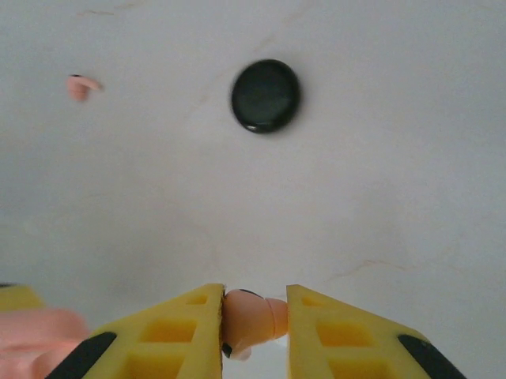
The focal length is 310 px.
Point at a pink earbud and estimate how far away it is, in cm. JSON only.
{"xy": [248, 320], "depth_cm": 8.4}
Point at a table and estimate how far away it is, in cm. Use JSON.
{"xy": [395, 197], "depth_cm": 19.1}
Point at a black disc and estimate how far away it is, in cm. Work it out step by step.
Pixel: (267, 96)
Edges: (266, 59), (266, 133)
Apparent size = 133 − 59 = 74 px
True size ≈ 4.8 cm
Depth = focal length × true size / apparent size = 310 × 4.8 / 74 = 20.1 cm
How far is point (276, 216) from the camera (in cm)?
21.7
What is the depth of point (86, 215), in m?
0.277
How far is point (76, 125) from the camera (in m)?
0.283
